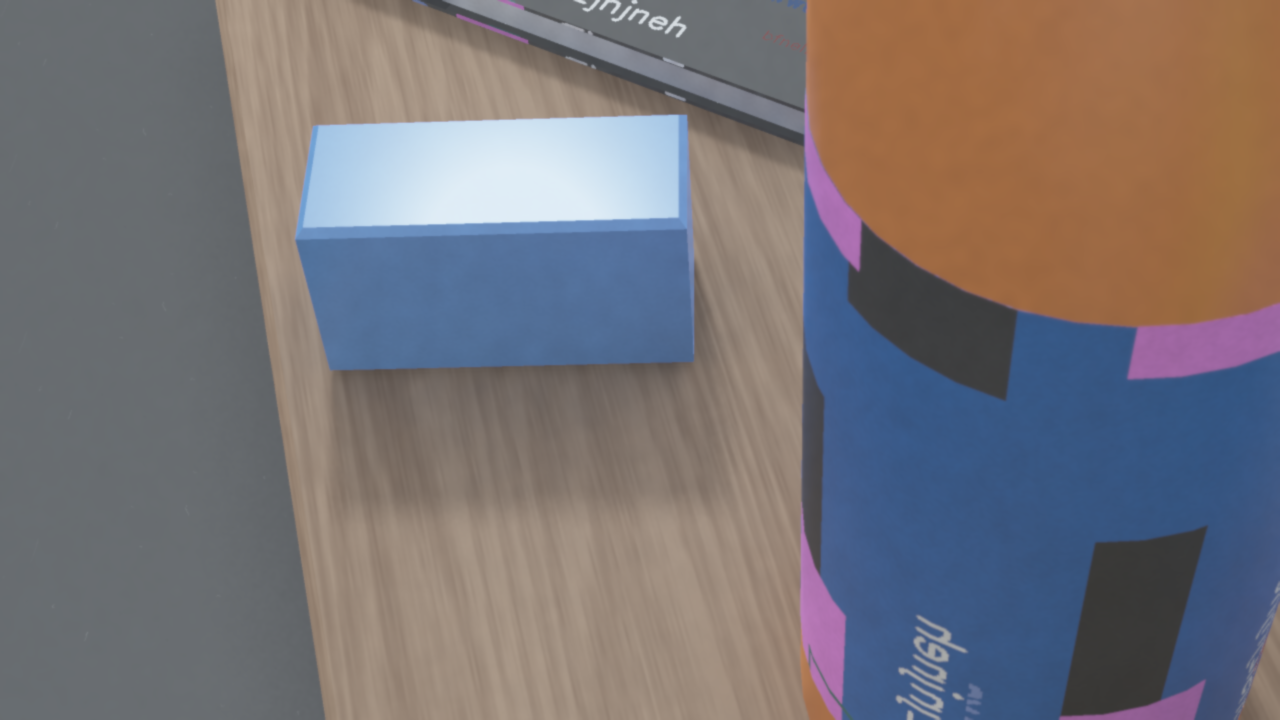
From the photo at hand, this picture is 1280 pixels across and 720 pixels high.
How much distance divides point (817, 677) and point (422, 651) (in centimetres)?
6.5

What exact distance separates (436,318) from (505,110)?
0.219 ft

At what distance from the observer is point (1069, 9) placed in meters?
0.187

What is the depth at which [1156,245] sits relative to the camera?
0.198 meters

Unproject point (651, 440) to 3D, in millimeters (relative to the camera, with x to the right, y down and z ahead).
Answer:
(2, 13, 352)

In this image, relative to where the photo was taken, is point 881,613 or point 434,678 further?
point 434,678

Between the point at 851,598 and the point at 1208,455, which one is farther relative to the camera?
the point at 851,598

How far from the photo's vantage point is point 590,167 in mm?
343

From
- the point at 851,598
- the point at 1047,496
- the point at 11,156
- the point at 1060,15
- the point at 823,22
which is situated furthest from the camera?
the point at 11,156

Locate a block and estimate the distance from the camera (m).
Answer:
(500, 242), 0.338 m

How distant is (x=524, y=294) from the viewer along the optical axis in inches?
13.69

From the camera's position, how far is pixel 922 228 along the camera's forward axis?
209 millimetres

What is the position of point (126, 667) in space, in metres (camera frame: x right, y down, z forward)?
(-0.270, 0.162, 1.104)

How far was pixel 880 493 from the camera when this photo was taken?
0.248 m

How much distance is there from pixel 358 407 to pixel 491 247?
0.042m

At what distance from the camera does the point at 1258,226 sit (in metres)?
0.197

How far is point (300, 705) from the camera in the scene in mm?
1084
